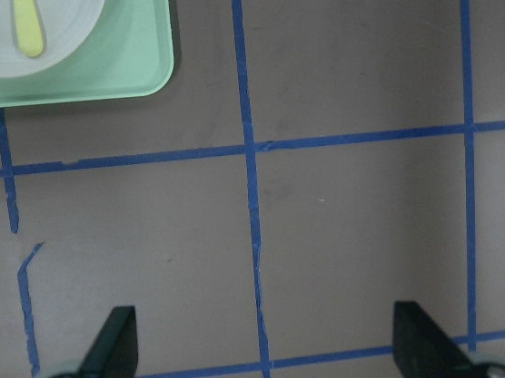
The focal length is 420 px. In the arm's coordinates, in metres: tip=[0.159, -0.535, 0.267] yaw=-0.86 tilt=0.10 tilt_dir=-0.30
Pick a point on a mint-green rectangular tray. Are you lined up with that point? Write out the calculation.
Mint-green rectangular tray: pixel (124, 60)
Where the gripper would land: (222, 203)
Gap right in the image ≈ -0.093 m
Gap up in the image ≈ 0.148 m
Image right, in the arm's axes = (cos(yaw), sin(yaw)) = (cos(-0.86), sin(-0.86)) = (0.652, -0.758)
Image up, in the arm's axes = (-sin(yaw), cos(yaw)) = (0.758, 0.652)
Move = gap right × image right + gap up × image up = -0.093 × (0.652, -0.758) + 0.148 × (0.758, 0.652) = (0.052, 0.167) m
Target = tip + move = (0.159, -0.535) + (0.052, 0.167) = (0.211, -0.368) m
Length of the move = √(0.052² + 0.167²) = 0.175 m
Lined up (within 0.02 m)? 0.175 ≥ 0.02, so no
